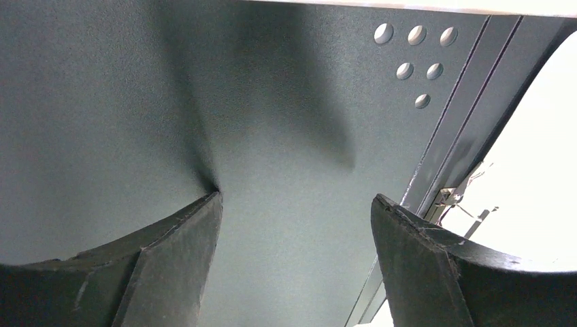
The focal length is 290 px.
How do point (287, 141) and point (322, 300) compare, which is closer to the camera? Tell me briefly.
Of point (287, 141) and point (322, 300), the camera is closer to point (287, 141).
What's the 3D distance point (67, 131) to point (269, 121)? Tell me briefly.
Measured point to point, point (67, 131) and point (269, 121) are 7.8 cm apart.
farther from camera: point (186, 106) or point (377, 116)? Tell me briefly.
Between point (377, 116) and point (186, 106), the one that lies farther from the camera is point (377, 116).
Which of point (269, 121) and point (516, 119) is at the front, depth-wise? Tell me briefly.
Of point (516, 119) and point (269, 121), the one nearer the lens is point (269, 121).
Measure how far point (516, 119) and point (287, 141) are from each other. Tell me briefly.
Taking depth into account, point (516, 119) and point (287, 141) are 13.2 cm apart.
Point (67, 131) closer than 6 cm to the lens? Reply YES or NO.
NO
I'd like to know the distance between point (322, 300) and point (377, 116). Tell me briefly.
Straight-line distance, point (322, 300) to point (377, 116): 18.6 cm.
